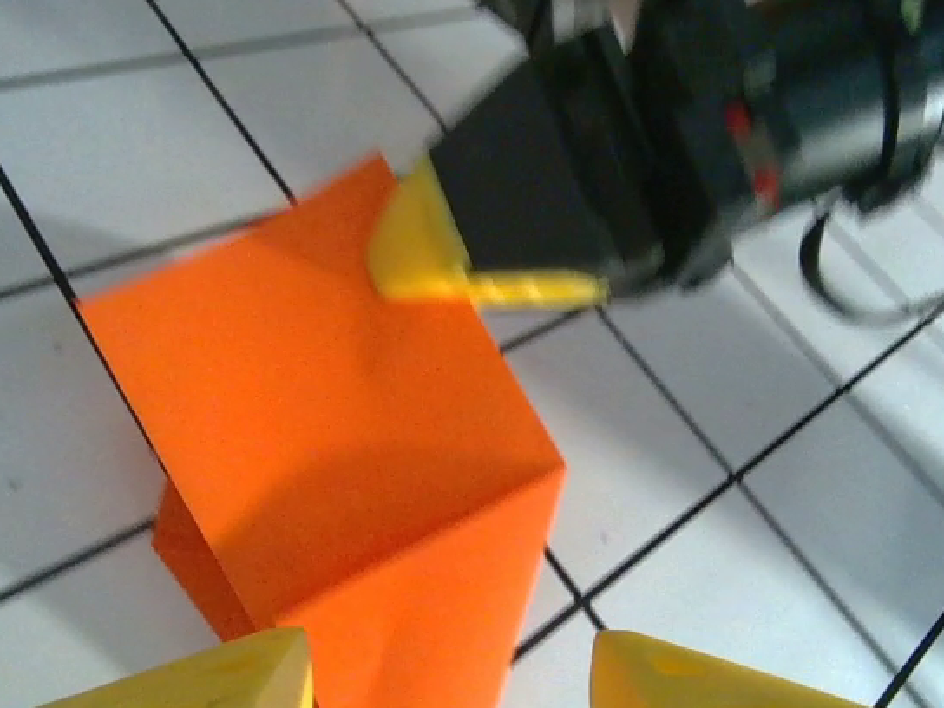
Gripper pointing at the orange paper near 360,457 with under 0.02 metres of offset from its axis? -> Nope.
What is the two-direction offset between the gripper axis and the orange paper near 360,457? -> You'd move 0.023 metres to the left and 0.021 metres down.
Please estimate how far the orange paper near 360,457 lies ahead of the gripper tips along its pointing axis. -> Close to 0.093 metres.
